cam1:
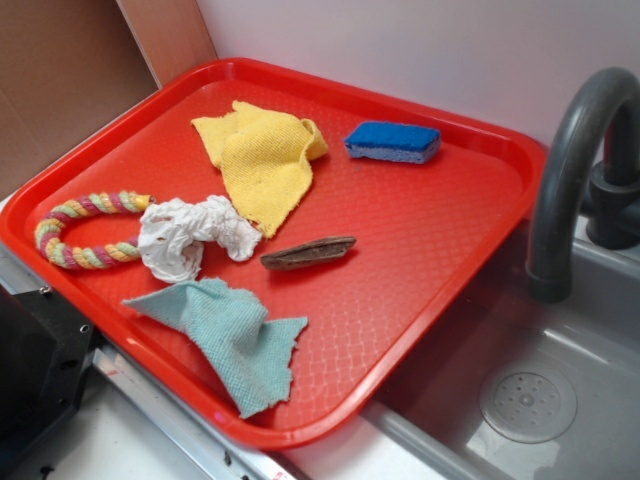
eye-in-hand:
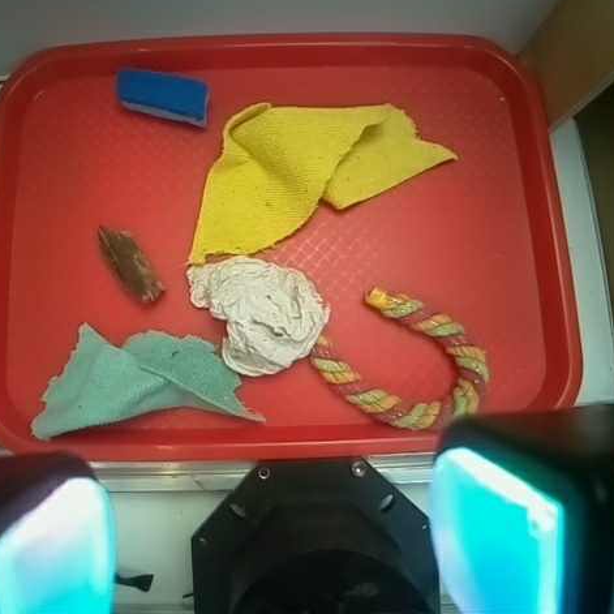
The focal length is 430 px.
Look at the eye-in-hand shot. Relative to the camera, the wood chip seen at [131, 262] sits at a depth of 282 millimetres.
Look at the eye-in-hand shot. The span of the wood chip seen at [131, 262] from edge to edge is 24 millimetres.
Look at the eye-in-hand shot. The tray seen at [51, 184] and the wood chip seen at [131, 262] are 90 millimetres apart.
